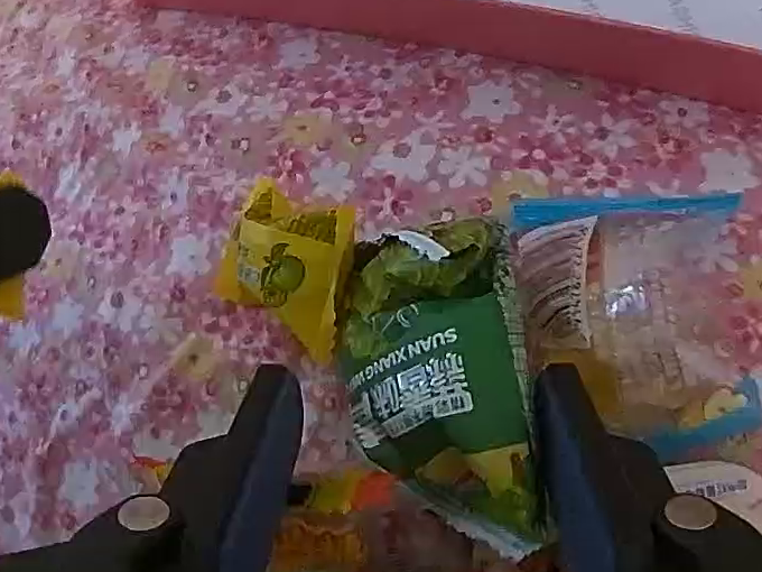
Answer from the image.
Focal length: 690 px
The green snack bag seen at x=431, y=320 appears at a camera distance of 11.3 cm.
The physical length of the green snack bag seen at x=431, y=320 comes to roughly 5.2 cm.
